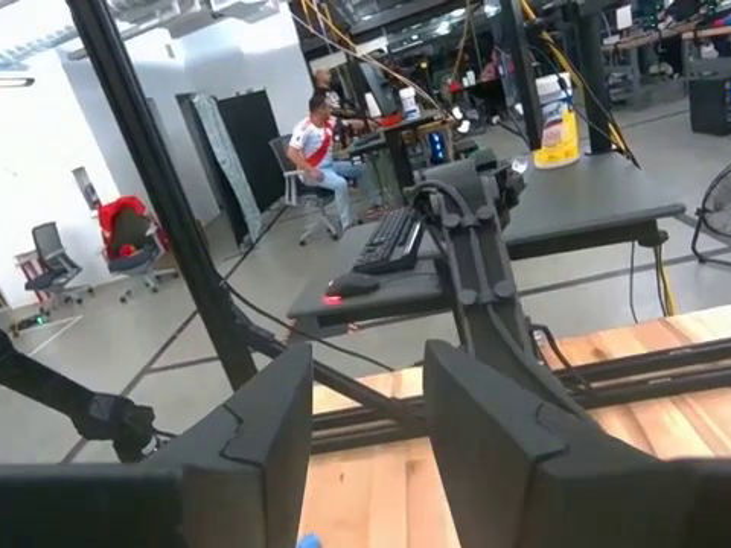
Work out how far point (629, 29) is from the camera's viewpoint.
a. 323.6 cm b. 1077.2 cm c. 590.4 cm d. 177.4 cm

c.

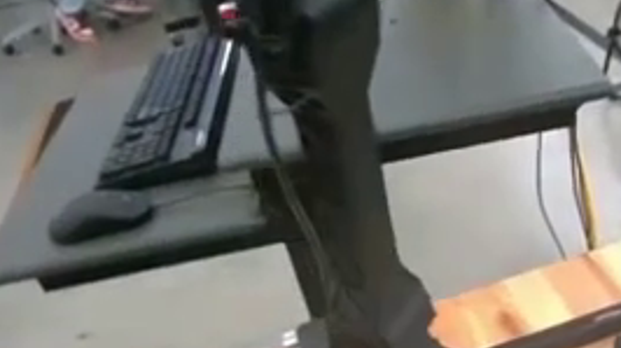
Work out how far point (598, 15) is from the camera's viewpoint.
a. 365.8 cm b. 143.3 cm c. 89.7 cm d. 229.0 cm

a.

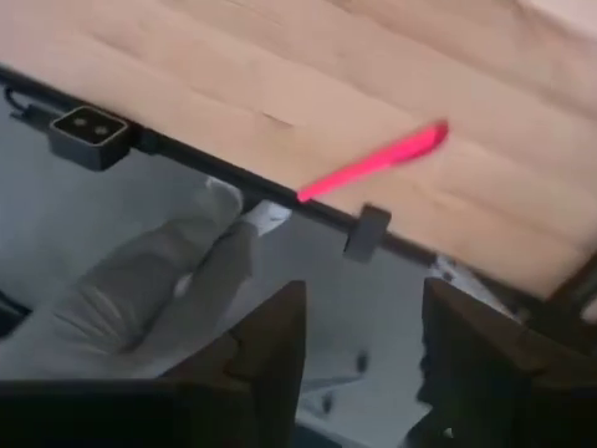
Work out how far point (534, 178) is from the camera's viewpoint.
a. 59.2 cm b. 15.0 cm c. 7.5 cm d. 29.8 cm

d.

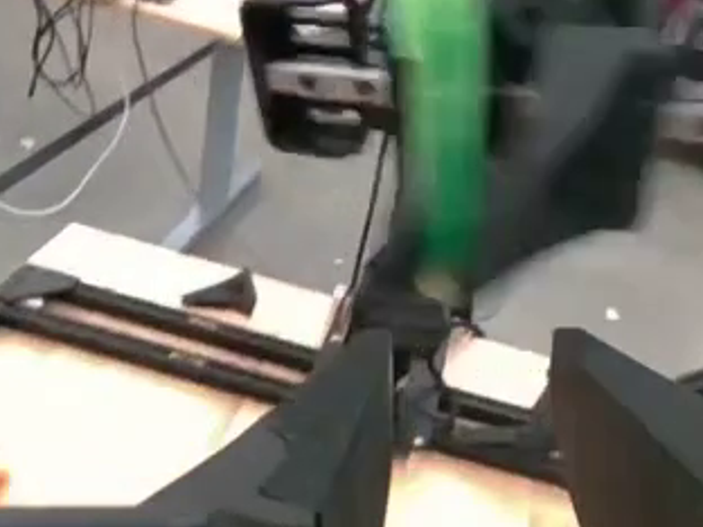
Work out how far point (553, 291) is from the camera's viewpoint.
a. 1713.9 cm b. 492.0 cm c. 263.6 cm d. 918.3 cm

c.

